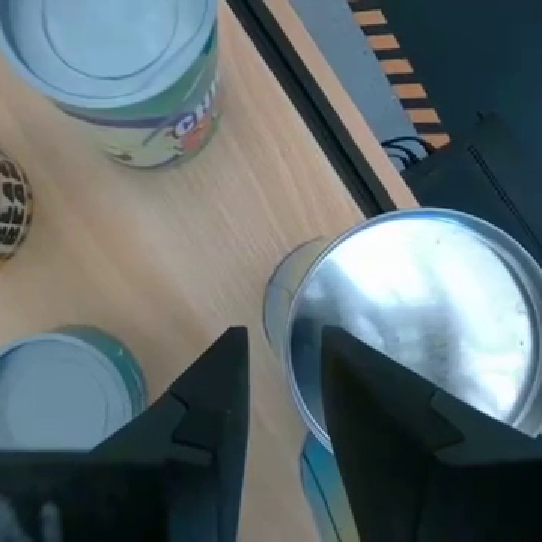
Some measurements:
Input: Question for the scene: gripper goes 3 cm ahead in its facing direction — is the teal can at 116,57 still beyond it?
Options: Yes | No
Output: Yes
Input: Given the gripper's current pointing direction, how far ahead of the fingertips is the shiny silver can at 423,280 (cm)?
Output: 1.5 cm
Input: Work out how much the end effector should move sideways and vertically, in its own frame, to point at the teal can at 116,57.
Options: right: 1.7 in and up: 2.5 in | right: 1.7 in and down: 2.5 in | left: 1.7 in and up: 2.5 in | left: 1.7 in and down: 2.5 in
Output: left: 1.7 in and up: 2.5 in
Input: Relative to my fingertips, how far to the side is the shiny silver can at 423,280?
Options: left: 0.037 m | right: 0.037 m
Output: right: 0.037 m
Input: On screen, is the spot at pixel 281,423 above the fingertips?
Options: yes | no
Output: no
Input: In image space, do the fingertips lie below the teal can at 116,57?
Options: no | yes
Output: yes
